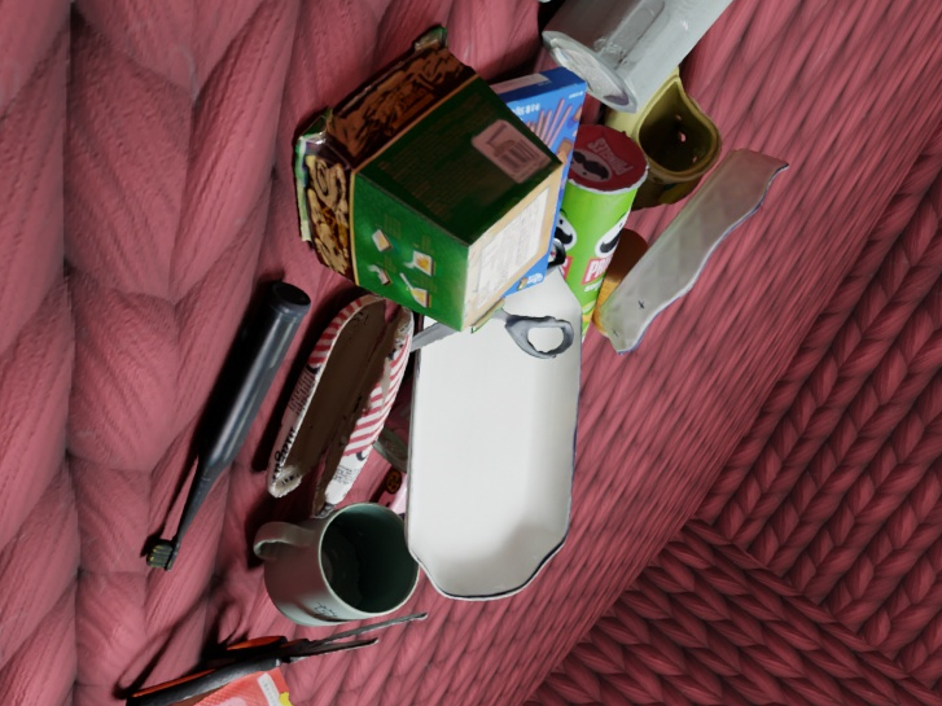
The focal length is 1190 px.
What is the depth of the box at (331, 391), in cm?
78.4
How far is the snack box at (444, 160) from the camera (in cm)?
64.6
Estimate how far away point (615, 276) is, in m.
1.12
